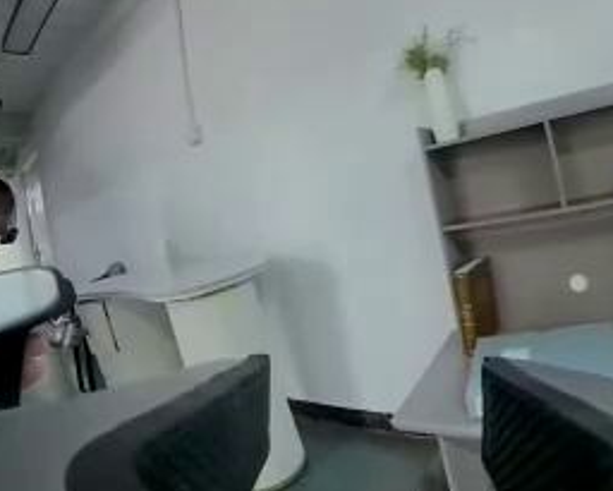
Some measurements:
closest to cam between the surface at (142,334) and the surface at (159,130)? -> The surface at (142,334).
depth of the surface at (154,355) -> 1.53 metres.
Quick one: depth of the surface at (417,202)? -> 1.03 metres.
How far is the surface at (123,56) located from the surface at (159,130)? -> 0.69 metres.
